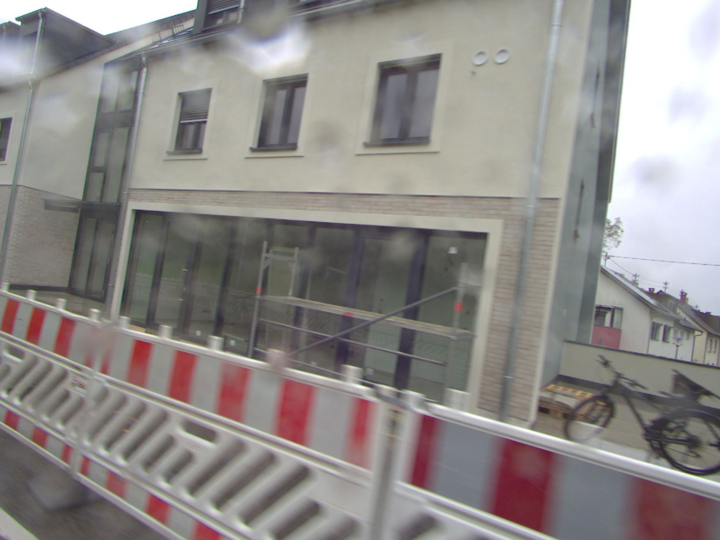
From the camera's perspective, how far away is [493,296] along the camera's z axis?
5.93 m

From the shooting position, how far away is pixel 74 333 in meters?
8.39

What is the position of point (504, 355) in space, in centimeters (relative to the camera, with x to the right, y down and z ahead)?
(187, 106, 575)

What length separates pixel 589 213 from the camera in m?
13.7

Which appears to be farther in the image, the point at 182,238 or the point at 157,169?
the point at 182,238

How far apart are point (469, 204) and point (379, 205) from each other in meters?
1.41

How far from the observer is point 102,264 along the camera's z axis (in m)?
15.3

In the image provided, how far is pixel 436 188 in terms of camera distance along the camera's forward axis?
6515mm

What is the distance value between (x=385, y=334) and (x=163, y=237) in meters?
5.28

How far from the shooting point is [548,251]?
5.65 metres

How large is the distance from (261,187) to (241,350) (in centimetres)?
345

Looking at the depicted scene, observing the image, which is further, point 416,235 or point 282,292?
point 282,292

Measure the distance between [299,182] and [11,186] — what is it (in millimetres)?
11053

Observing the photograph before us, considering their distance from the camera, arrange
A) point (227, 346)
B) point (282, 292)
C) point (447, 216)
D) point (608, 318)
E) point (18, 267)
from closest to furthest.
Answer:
point (447, 216) → point (282, 292) → point (227, 346) → point (18, 267) → point (608, 318)

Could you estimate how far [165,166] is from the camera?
9754 mm

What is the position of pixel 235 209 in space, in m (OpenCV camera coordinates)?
(-2.39, -1.11, 8.46)

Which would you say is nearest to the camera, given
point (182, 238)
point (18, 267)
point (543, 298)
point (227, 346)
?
point (543, 298)

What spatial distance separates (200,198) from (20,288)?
8315mm

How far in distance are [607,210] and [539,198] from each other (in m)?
11.8

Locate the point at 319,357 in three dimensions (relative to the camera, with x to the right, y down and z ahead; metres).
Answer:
(-0.89, 1.85, 9.74)

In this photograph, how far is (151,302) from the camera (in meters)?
9.67

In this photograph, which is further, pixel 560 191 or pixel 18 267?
pixel 18 267

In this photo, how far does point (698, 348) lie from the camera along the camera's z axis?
164 feet
